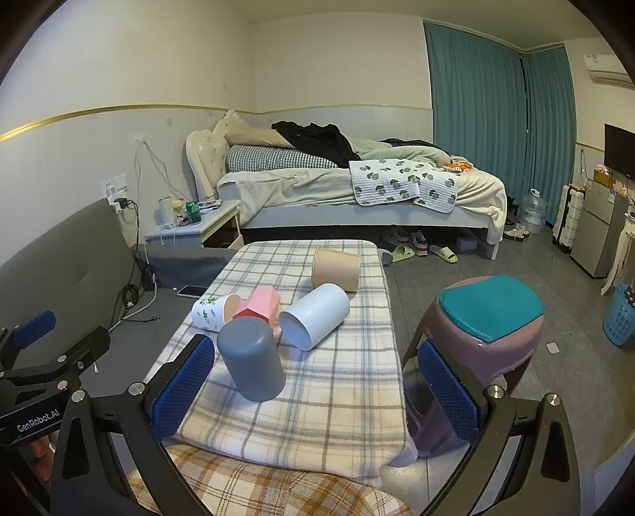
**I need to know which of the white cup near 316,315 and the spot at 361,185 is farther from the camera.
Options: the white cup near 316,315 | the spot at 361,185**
the spot at 361,185

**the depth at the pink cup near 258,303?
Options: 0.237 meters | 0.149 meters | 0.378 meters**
0.378 meters

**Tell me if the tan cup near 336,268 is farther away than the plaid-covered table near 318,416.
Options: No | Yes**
Yes

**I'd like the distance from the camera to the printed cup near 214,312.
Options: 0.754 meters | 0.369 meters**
0.369 meters

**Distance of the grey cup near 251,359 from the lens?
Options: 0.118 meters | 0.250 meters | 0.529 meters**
0.250 meters

